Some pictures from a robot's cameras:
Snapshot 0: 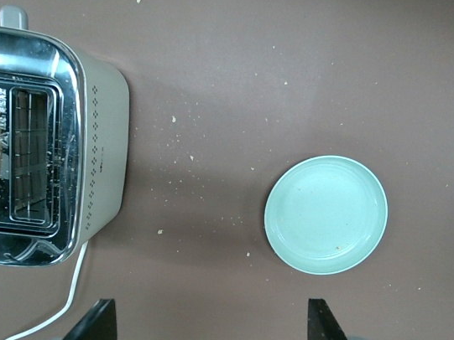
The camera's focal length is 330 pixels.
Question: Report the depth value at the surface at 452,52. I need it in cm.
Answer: 49.6 cm

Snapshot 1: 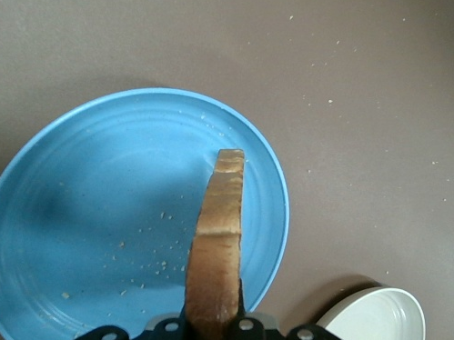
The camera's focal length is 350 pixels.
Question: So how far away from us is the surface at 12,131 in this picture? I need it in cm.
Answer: 20.5 cm

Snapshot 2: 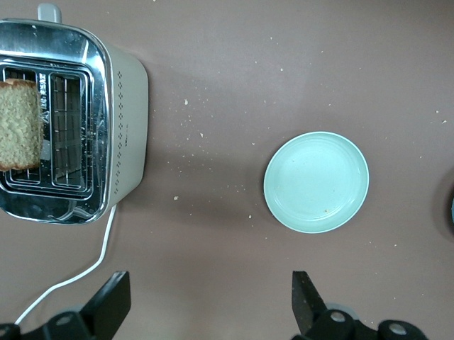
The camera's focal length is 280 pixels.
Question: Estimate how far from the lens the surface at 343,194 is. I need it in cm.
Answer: 53.7 cm

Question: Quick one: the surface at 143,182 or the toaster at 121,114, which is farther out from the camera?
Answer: the surface at 143,182

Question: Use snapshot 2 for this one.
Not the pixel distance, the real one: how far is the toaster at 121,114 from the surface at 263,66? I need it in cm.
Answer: 26.4 cm

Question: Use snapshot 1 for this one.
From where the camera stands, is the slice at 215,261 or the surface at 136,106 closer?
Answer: the slice at 215,261

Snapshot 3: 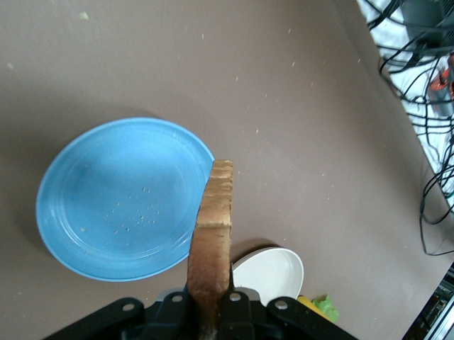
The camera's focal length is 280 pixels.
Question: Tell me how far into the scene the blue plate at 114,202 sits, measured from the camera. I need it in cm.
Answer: 30.8 cm

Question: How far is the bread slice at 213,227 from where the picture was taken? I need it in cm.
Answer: 12.9 cm

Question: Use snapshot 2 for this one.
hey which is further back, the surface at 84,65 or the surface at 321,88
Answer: the surface at 321,88

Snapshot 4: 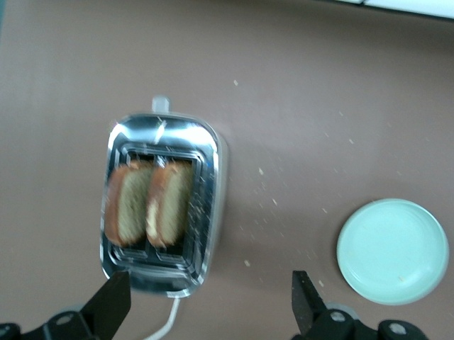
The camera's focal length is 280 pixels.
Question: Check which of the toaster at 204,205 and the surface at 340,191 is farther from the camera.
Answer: the surface at 340,191

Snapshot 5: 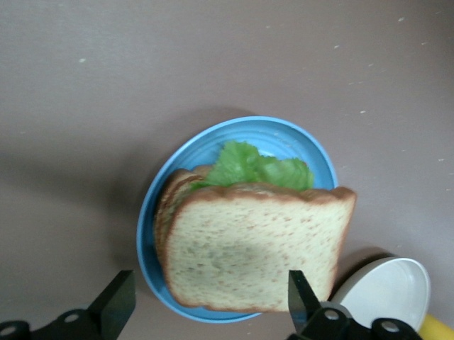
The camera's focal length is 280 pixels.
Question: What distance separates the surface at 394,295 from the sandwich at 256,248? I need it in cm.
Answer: 34.1 cm

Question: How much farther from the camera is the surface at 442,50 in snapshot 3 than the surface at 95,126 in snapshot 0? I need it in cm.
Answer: 10.6 cm

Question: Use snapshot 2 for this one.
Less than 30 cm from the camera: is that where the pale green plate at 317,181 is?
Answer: no

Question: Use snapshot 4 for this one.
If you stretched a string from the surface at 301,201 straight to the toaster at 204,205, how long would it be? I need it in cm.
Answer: 24.4 cm

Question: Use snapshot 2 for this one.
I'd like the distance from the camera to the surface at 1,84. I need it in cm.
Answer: 29.9 cm

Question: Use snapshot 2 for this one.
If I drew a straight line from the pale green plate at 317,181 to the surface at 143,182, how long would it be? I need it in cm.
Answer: 33.7 cm

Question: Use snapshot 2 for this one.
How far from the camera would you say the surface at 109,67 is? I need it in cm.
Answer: 32.2 cm

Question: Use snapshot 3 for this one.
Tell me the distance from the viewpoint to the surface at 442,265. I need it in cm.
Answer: 99.5 cm

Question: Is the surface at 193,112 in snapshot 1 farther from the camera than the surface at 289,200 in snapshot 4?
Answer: no

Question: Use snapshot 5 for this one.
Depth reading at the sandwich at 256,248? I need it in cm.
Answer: 19.2 cm

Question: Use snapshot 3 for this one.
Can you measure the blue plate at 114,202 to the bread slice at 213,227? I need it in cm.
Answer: 21.6 cm

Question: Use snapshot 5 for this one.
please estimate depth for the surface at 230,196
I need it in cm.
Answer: 18.1 cm

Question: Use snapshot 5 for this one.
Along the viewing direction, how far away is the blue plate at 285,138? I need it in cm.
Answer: 25.0 cm

